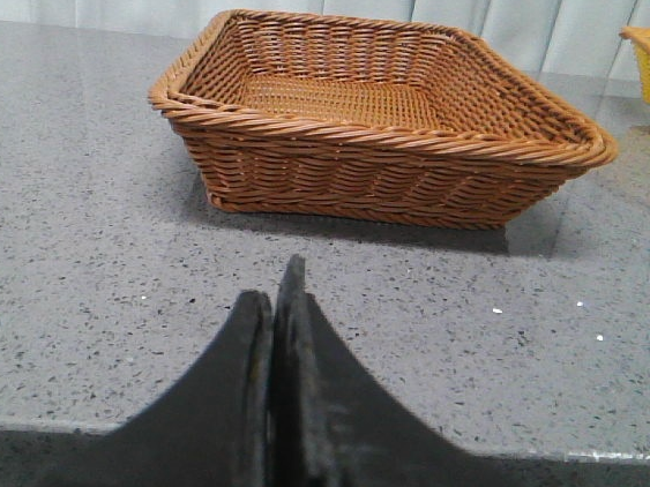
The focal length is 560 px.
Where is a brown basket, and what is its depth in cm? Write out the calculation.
Location: (402, 148)
Edge pixels: (152, 103), (611, 137)
Span in the image = √((611 - 152)² + (137 - 103)²) = 460 px
Real span ≈ 23.5 cm
Depth = focal length · real span / span in the image = 560 · 23.5 / 460 = 28.6 cm
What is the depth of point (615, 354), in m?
0.240
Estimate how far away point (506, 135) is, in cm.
38.4
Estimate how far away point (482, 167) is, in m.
0.278
